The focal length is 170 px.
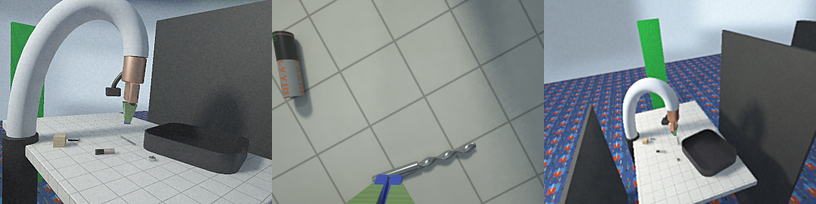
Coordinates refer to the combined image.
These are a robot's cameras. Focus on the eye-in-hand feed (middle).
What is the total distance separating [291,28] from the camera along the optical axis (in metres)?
0.139

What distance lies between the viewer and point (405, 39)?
0.452 ft

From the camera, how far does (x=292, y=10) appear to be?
138mm

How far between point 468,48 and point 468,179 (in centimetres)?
10.9

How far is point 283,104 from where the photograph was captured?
0.142m

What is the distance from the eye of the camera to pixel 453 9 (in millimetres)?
136

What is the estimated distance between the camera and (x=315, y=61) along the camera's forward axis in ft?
0.458

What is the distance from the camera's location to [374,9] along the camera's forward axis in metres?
0.137

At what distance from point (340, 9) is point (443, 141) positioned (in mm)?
139

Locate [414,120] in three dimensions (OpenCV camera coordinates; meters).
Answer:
(0.005, 0.015, 0.141)

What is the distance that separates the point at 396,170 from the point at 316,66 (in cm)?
10.8

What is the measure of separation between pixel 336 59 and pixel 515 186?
0.184m

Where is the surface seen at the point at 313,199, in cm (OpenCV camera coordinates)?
(-8.1, 8.4, 14.5)

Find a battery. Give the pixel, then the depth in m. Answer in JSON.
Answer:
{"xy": [287, 64], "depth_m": 0.127}

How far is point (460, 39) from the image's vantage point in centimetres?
13.7
